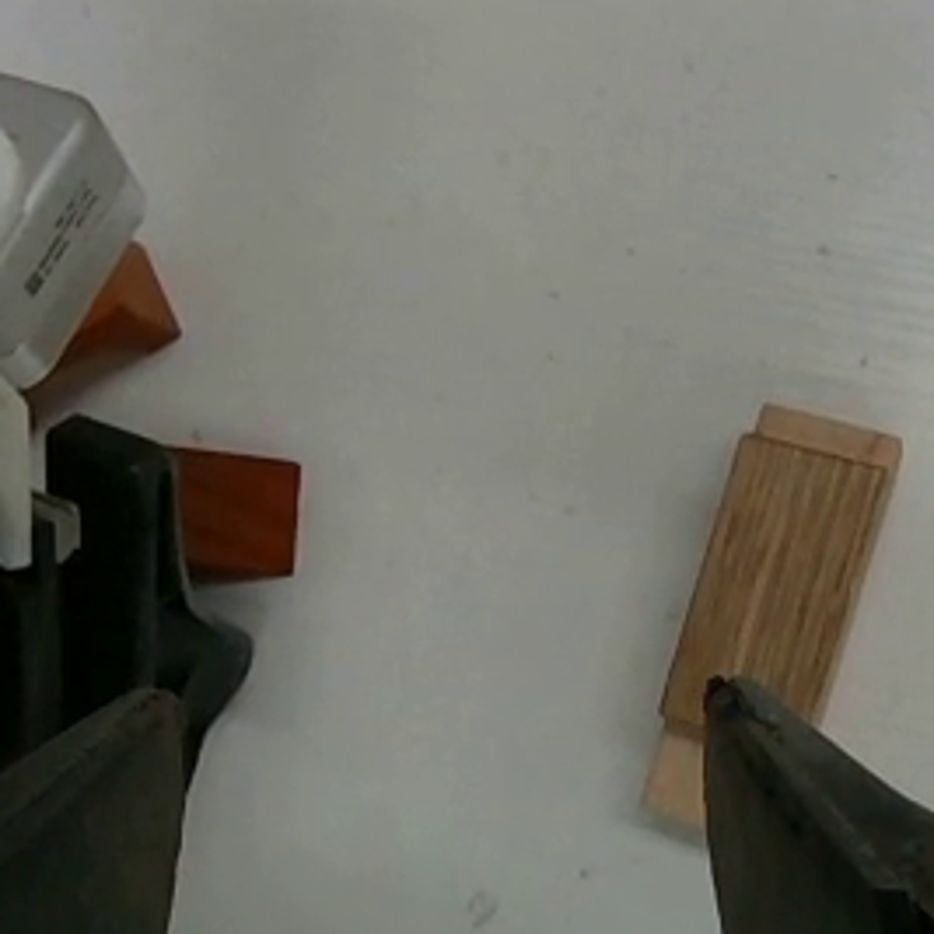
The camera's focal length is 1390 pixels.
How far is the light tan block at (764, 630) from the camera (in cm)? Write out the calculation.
True span: about 3.2 cm
Endpoints: (686, 606), (840, 653)
Apparent span = sqrt((840 - 686)^2 + (653 - 606)^2) = 161 px
Distance from the camera = focal length * true span / apparent span = 1390 * 3.2 / 161 = 27.6 cm
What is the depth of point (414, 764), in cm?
33.5
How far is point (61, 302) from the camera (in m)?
0.215
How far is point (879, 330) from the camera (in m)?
0.313
